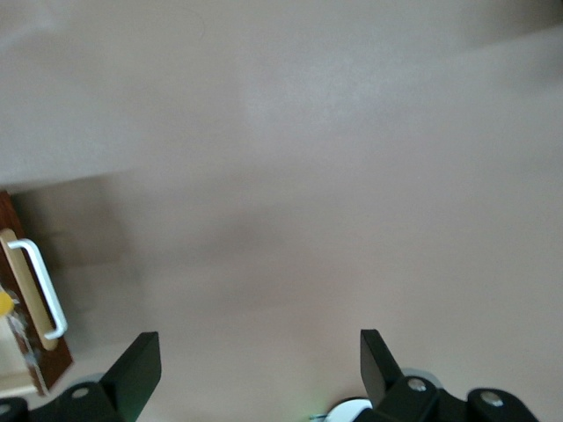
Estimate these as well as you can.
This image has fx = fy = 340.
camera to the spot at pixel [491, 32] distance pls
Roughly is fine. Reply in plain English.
Somewhere near 560 millimetres.
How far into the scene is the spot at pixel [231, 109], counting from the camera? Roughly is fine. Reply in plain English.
Around 601 millimetres.
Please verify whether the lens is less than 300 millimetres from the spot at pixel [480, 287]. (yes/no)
no
